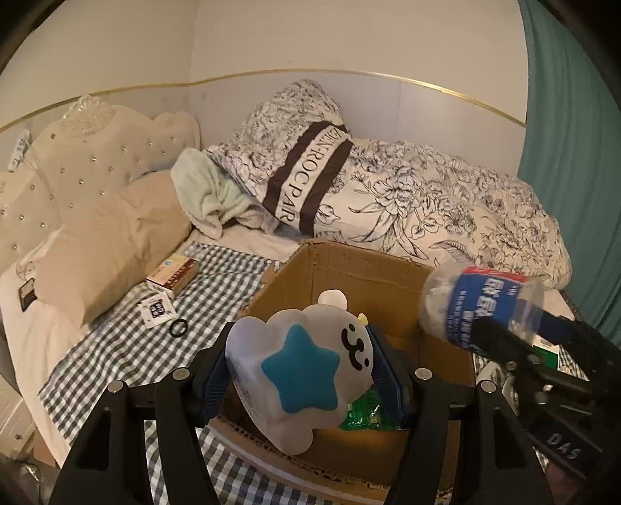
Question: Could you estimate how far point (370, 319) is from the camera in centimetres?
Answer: 37.7 cm.

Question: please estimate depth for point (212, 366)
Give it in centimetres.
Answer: 7.8 cm.

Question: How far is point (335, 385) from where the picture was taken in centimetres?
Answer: 7.5 cm.

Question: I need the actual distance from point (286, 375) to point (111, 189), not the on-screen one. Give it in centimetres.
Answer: 131.8 cm.

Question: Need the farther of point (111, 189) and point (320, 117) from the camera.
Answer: Point (111, 189).

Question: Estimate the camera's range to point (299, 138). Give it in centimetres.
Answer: 53.7 cm.

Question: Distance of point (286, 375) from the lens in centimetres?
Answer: 6.9 cm.

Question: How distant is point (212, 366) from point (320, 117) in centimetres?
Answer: 78.2 cm.

